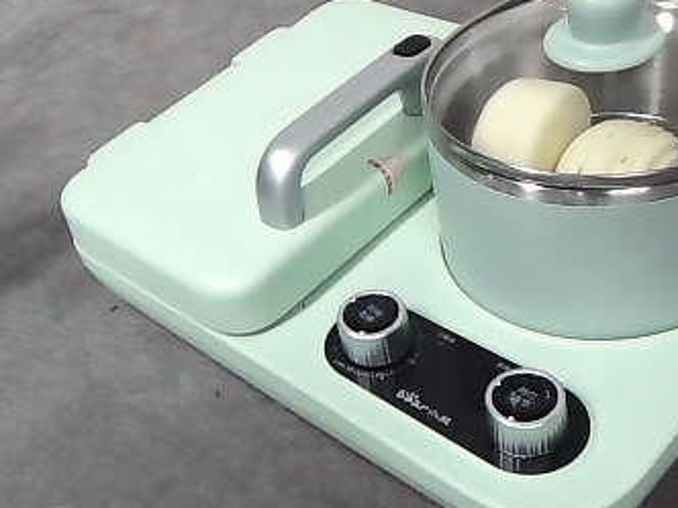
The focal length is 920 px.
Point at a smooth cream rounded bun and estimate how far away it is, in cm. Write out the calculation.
Position in the image: (531, 119)
Edges: (481, 112), (581, 132)
Span in the image = √((581 − 481)² + (132 − 112)²) = 102 px
Actual span ≈ 4.7 cm
Depth = focal length × actual span / span in the image = 920 × 4.7 / 102 = 42.4 cm
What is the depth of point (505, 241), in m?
0.398
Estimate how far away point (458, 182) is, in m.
0.400
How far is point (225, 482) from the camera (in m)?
0.469
